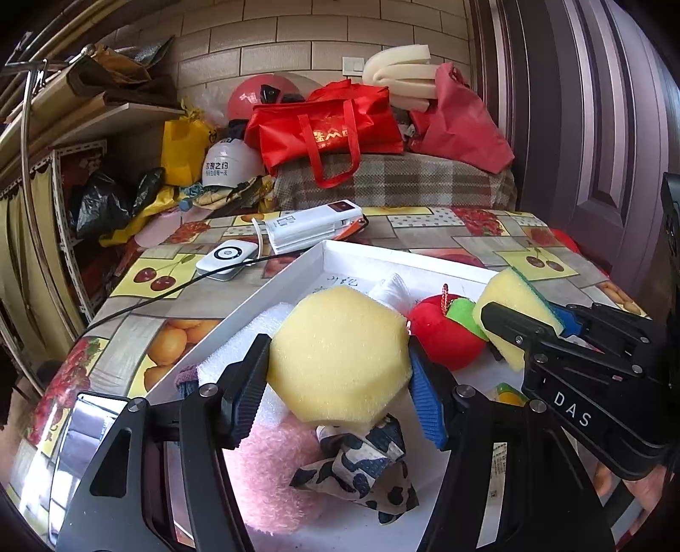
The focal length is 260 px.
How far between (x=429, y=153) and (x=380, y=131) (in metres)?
0.18

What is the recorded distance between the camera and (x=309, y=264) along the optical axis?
0.29m

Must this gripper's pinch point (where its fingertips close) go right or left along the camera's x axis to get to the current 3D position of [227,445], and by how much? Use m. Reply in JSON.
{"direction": "left", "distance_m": 0.032}

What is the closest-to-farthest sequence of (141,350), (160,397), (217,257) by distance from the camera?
(160,397), (141,350), (217,257)

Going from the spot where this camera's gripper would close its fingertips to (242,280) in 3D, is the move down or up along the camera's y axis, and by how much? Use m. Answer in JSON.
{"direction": "up", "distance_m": 0.032}

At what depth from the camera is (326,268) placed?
1.034 feet

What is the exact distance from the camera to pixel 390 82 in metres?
0.59

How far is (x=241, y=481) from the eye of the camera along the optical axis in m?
0.08

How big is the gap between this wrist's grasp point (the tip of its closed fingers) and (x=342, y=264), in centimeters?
18.7

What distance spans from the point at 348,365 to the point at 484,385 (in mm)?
141

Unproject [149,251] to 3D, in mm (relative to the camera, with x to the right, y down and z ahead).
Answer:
(-323, -45, 368)

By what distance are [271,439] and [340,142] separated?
0.62m

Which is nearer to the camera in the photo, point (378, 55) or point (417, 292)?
point (417, 292)

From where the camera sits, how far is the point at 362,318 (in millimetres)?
114

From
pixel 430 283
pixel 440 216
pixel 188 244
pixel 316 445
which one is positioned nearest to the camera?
pixel 316 445

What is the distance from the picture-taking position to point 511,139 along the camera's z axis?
0.65 m

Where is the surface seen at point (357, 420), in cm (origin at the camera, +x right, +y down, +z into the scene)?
(0.8, 5.3, 8.6)

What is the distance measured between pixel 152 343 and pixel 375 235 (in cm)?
37.1

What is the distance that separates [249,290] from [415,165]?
56.1 cm

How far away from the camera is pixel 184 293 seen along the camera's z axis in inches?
11.13

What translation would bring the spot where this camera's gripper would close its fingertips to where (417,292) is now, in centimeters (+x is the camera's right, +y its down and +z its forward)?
(9.1, -1.8, 15.0)

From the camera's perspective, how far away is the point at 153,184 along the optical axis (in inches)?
24.96

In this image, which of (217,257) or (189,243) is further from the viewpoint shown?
(189,243)

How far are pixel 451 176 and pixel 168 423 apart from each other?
0.76m

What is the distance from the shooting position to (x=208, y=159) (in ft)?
2.23

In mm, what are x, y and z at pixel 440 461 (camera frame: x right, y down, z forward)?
(63, 111, 121)

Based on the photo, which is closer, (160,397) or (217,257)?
(160,397)
